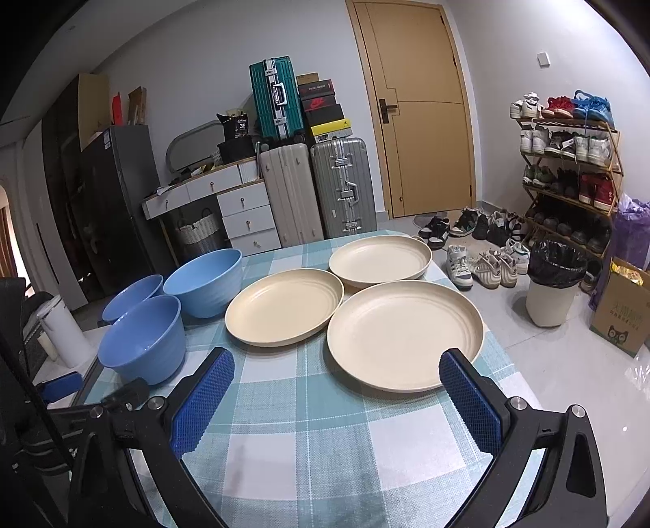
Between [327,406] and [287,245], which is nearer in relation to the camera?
[327,406]

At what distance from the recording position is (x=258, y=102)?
3.915 ft

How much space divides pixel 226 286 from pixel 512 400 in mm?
405

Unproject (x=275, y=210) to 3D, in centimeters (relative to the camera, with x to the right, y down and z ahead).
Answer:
(-38.9, -44.6, 150.8)

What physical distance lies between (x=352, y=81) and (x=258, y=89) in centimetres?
78.0

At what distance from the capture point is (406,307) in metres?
0.356

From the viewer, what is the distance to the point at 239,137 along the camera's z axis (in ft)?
4.224

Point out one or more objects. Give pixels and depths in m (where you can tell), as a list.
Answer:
- shoe rack (569, 163)
- table (325, 447): 0.197 m

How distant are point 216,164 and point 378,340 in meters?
1.620

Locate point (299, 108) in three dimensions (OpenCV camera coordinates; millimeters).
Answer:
(-231, -1065, 1259)

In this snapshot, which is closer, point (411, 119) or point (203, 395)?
point (203, 395)

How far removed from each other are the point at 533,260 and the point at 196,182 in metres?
1.852

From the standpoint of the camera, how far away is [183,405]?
0.209 feet

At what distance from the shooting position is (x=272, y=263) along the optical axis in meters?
0.572

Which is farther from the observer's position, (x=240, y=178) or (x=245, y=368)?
(x=240, y=178)

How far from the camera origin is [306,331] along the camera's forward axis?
316 millimetres

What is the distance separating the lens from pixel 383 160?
1.835m

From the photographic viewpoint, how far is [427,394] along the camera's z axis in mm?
227
